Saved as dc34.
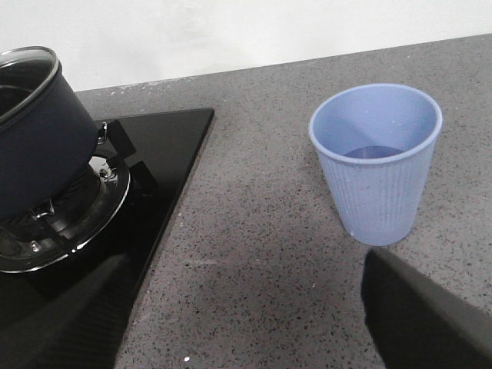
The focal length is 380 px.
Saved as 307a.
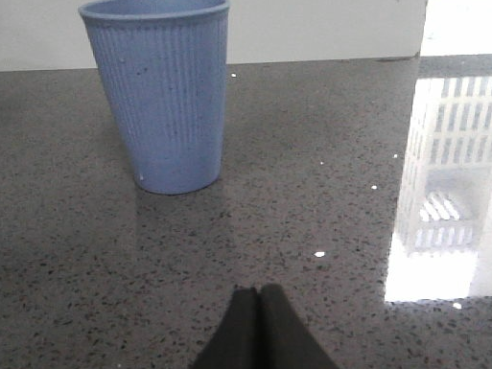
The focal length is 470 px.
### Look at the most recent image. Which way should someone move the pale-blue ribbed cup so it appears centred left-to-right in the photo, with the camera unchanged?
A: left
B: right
B

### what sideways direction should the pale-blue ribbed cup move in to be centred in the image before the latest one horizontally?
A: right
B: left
B

